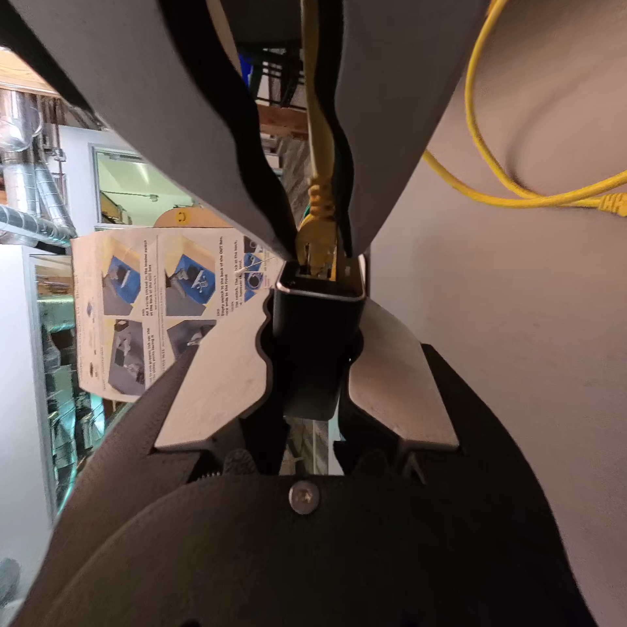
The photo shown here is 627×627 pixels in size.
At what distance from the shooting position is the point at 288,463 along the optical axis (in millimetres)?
3398

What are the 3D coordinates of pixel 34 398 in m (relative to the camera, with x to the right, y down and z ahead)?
(-2.284, 0.693, 2.151)

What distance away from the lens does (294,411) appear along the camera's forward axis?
104mm

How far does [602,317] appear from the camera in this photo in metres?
0.175

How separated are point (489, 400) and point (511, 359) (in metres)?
0.048

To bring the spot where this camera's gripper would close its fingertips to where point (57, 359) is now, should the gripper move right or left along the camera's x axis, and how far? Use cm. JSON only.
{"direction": "left", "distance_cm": 282.2}

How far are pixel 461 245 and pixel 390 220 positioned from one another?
0.451 ft

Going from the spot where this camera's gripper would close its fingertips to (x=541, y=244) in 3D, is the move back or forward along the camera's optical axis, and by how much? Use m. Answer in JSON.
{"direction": "forward", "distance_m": 0.064}

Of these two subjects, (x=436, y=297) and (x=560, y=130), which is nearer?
(x=560, y=130)

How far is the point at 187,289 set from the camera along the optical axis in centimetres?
41.7

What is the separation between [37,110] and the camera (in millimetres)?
2351

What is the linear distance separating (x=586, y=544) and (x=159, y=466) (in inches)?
11.47

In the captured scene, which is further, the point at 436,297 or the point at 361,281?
the point at 436,297

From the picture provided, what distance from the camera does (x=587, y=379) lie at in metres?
0.184

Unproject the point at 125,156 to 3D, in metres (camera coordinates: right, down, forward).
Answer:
(-2.480, -2.063, 3.466)

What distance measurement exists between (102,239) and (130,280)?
84mm

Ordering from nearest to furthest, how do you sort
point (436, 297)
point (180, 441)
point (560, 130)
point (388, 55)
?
point (388, 55), point (180, 441), point (560, 130), point (436, 297)

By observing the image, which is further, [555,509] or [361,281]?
[555,509]

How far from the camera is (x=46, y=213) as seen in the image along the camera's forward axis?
273.4 cm

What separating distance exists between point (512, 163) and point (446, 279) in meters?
0.116

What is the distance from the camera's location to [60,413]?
287.3 centimetres

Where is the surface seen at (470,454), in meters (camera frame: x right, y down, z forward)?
(0.036, 0.032, 0.061)

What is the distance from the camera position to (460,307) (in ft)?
0.915

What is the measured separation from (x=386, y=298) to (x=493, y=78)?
10.06 inches

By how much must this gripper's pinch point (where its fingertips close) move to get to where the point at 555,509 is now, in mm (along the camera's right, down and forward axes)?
(187, 160, 59)

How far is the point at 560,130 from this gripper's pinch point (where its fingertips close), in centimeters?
22.8

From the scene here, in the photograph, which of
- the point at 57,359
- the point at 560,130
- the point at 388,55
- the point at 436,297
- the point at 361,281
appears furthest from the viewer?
the point at 57,359
